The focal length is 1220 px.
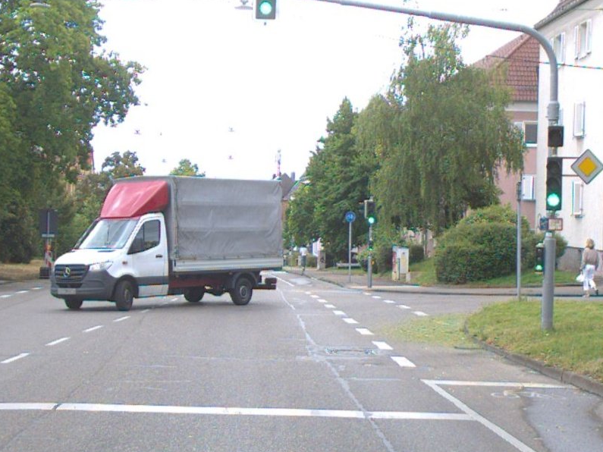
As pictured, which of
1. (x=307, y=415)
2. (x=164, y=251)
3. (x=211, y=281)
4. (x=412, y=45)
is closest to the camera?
(x=307, y=415)

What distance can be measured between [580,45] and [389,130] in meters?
10.5

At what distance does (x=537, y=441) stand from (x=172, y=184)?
20.8 metres

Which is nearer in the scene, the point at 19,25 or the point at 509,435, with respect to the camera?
the point at 509,435

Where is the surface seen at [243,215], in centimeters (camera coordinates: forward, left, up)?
(3247, 154, 27)

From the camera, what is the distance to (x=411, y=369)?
17.3 metres

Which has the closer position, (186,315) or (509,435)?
(509,435)

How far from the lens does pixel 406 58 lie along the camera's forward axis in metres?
55.5

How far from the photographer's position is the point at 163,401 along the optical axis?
12.9m

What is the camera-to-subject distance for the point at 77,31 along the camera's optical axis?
47.4 metres

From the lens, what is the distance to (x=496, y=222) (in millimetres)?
45081

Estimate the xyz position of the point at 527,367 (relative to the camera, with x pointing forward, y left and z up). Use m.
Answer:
(18.26, -3.38, -2.02)

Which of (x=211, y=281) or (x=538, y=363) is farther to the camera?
(x=211, y=281)

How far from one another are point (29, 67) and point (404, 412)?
37183 mm

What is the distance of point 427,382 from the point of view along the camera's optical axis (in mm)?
15631

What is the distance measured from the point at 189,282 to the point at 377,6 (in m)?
12.7

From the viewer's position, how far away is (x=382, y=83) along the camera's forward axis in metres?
57.8

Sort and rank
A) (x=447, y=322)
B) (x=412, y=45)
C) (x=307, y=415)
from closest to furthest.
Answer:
1. (x=307, y=415)
2. (x=447, y=322)
3. (x=412, y=45)

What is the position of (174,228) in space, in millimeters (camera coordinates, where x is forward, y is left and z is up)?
(30761, 3179, -59)

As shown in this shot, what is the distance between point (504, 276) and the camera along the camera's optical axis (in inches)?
1739

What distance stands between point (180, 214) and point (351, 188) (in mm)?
44849

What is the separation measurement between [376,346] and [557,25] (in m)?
33.2

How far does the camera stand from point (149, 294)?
29973mm
